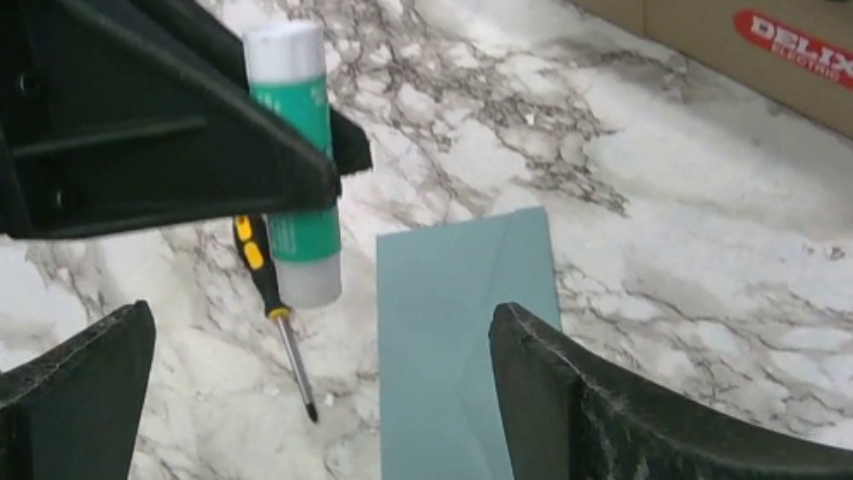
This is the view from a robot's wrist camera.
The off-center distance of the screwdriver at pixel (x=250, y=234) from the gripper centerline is 6 cm to the left.
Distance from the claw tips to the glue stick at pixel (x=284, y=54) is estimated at 6 cm.
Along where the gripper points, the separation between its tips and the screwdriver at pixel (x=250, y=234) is 22 cm.
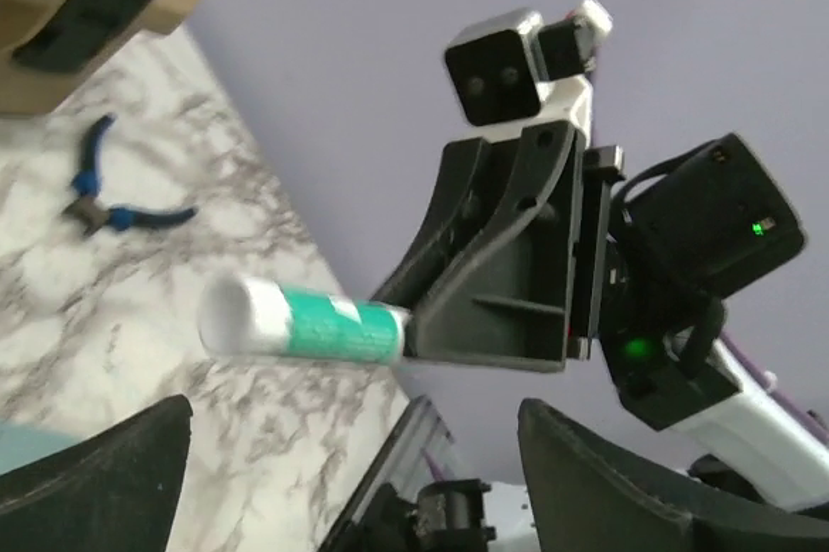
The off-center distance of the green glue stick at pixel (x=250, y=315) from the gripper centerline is 2 cm to the left.
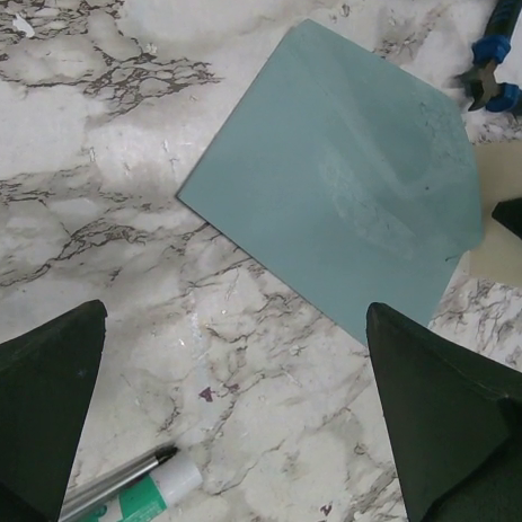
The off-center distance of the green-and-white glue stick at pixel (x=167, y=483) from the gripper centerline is 4 cm to the left.
